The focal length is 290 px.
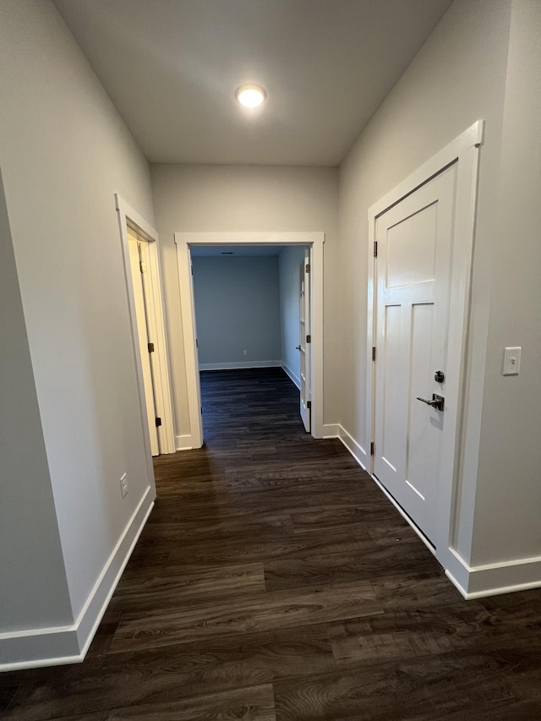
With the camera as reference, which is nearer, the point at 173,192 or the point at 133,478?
the point at 133,478

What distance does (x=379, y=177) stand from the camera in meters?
2.01

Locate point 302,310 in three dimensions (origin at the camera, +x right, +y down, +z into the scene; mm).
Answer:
(371, -583, 3391)

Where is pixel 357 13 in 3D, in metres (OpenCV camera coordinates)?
(0.39, -1.56, 1.31)

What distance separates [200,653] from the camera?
117 cm

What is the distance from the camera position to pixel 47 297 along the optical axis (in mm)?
1104

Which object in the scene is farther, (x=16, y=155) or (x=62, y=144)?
(x=62, y=144)

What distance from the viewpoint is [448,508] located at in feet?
4.78

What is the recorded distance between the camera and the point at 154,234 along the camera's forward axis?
2.49 m

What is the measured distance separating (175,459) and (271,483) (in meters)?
1.02

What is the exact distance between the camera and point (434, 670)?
1.09 metres

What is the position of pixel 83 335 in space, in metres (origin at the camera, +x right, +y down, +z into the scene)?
(-0.87, -0.12, 1.34)

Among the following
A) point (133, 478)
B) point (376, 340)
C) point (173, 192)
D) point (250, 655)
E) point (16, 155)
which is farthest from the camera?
point (173, 192)

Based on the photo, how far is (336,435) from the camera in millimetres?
3131

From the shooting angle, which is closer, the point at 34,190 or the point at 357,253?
the point at 34,190

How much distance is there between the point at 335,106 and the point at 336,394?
7.72 feet

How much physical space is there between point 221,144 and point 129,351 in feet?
5.81

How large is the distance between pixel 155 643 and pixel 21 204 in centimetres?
177

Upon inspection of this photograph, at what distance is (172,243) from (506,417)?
2.74 meters

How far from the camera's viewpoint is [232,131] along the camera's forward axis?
2.12 m

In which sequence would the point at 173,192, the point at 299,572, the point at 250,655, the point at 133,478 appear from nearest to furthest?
the point at 250,655
the point at 299,572
the point at 133,478
the point at 173,192

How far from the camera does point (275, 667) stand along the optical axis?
112 cm

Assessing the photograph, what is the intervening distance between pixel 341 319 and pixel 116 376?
6.78 ft
